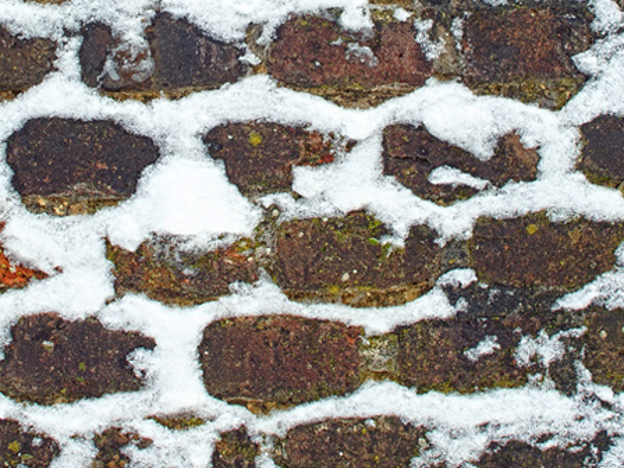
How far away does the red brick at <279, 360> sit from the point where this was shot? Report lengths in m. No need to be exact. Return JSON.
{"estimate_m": 1.44}
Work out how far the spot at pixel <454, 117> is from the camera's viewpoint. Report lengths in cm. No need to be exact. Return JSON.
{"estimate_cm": 141}
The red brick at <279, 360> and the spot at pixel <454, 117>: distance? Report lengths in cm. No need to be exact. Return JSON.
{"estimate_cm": 37}
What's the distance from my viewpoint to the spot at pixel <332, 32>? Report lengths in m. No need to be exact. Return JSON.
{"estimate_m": 1.39}
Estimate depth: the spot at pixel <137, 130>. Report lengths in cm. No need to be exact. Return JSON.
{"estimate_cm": 140}
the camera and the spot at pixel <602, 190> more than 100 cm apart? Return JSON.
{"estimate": true}
